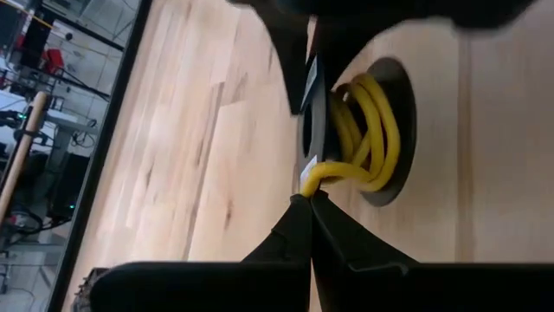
the surface at (x=347, y=237) depth estimate: 7.0 cm
the surface at (x=311, y=155) camera distance: 12.3 cm
measured depth of the surface at (x=75, y=240): 49.5 cm
sensor-to-surface at (x=407, y=49) distance: 17.9 cm
the surface at (x=316, y=174) vs the surface at (x=249, y=47) nearer camera: the surface at (x=316, y=174)
the surface at (x=202, y=61) camera distance: 37.2 cm
